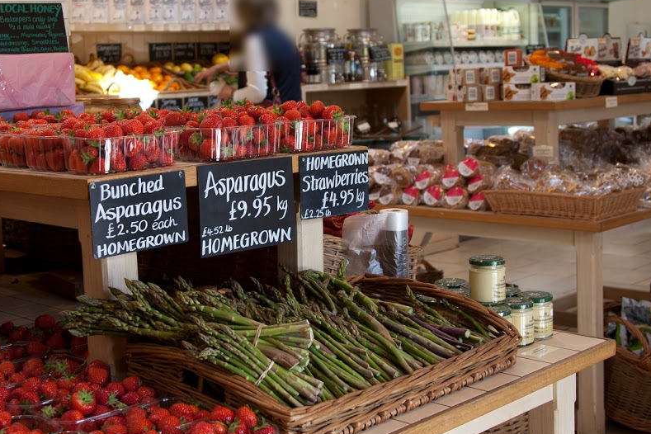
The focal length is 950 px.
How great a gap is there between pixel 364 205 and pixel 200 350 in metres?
0.75

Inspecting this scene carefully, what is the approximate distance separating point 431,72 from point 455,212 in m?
4.87

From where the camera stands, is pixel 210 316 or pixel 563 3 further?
pixel 563 3

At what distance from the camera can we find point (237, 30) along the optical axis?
16.9 ft

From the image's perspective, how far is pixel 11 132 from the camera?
216cm

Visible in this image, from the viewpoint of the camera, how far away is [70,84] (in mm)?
3097

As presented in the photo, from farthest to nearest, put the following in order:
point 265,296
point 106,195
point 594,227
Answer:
point 594,227 → point 265,296 → point 106,195

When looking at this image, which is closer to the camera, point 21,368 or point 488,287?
point 21,368

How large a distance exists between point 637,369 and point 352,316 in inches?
82.1

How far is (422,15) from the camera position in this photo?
9001 mm

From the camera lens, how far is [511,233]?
12.9ft

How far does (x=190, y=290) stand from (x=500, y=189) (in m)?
2.20

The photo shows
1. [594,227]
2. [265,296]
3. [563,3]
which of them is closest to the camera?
[265,296]

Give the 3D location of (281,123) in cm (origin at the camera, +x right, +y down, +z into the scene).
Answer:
(-10, -21, 214)

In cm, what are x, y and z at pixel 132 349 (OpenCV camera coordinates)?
(-38, 26, 188)

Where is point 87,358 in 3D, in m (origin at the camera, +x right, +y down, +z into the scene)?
(-0.51, 0.30, 2.04)

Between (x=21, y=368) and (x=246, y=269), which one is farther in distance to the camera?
(x=246, y=269)

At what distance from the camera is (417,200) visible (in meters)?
4.22

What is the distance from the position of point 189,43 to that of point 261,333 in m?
6.07

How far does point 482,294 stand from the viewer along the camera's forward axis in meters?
2.37

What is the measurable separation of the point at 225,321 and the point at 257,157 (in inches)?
17.2

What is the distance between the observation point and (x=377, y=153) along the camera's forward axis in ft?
15.6

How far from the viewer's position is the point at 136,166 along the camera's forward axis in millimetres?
1906
